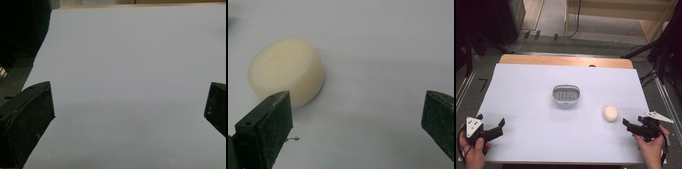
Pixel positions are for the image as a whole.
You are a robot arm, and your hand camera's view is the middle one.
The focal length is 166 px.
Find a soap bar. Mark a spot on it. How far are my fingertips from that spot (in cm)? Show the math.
Where the fingertips would meet: at (356, 100), depth: about 11.2 cm
Soap bar: at (286, 77), depth: about 13.4 cm
Forward = object depth - fingertip depth = 13.4 - 11.2 = 2.2 cm
Right of the fingertips: about -5.5 cm
Down from the fingertips: about -1.8 cm
Distance = sqrt(forward^2 + right^2 + down^2) = sqrt(2.2^2 + (-5.5)^2 + (-1.8)^2) = 6.2 cm
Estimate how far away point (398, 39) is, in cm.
17.8
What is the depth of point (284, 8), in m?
0.256
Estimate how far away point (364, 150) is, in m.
0.129
